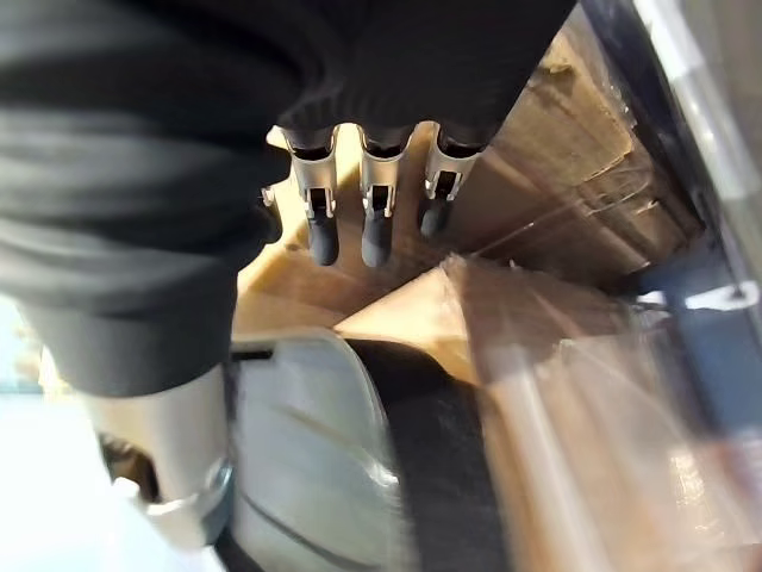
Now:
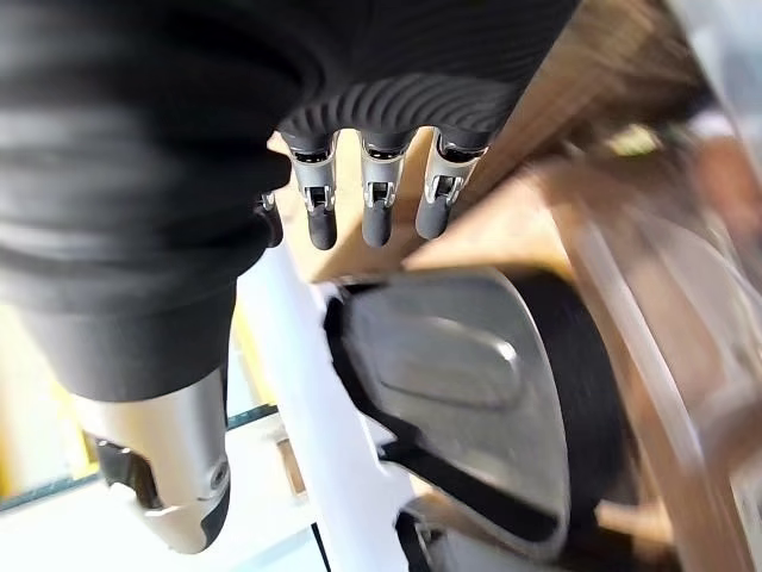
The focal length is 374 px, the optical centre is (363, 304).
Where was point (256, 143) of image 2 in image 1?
on the gripper
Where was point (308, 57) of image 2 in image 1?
on the gripper
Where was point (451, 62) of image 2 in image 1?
on the gripper
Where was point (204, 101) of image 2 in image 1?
on the gripper
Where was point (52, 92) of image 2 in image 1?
on the gripper
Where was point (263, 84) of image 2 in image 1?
on the gripper
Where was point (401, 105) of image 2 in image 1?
on the gripper
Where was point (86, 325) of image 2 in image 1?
on the gripper
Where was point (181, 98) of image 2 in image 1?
on the gripper
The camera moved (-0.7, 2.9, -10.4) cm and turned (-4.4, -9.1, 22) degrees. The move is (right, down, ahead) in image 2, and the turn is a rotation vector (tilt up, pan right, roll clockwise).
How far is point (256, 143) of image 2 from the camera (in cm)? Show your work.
In image 1: it moves with the camera, so can't triangulate
Estimated depth: about 5.6 cm
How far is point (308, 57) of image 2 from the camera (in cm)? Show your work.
In image 1: it moves with the camera, so can't triangulate
Estimated depth: about 5.2 cm
